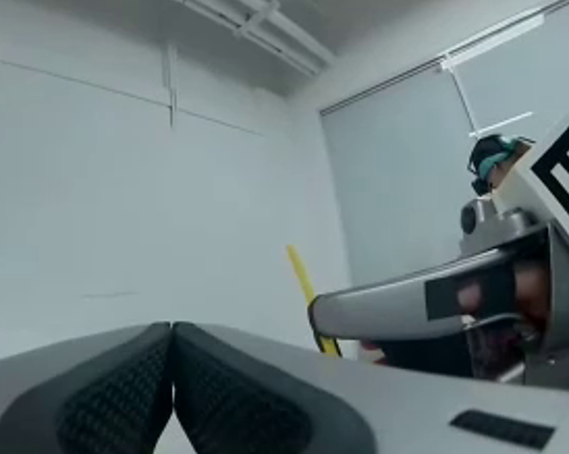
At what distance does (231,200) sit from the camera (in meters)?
1.919

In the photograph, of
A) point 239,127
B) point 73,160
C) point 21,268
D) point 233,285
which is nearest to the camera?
point 21,268

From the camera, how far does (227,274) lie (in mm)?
1807

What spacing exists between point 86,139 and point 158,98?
0.548m

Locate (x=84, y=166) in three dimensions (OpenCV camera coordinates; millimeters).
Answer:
(-864, -253, 1158)

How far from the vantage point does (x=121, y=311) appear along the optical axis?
124.3 cm

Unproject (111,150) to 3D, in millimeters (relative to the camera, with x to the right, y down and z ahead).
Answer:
(-800, -356, 1280)

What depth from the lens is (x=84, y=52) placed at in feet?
3.888

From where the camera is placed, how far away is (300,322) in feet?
7.689

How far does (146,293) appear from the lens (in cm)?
135.9

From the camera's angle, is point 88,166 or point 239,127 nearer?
point 88,166

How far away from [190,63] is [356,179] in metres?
1.430

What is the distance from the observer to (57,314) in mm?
1005

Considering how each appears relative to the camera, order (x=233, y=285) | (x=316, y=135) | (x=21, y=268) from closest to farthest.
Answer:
1. (x=21, y=268)
2. (x=233, y=285)
3. (x=316, y=135)

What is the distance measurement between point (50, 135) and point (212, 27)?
1.643m

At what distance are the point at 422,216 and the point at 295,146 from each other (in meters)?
1.098

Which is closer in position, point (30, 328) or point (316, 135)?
point (30, 328)

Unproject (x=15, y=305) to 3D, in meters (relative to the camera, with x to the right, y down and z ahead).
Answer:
(-0.951, 0.342, 0.871)

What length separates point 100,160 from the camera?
123.0 cm

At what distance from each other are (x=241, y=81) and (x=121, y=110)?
3.741 feet

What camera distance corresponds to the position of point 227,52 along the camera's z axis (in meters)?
2.156

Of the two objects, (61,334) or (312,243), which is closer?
(61,334)

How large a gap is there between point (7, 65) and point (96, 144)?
1.842 feet
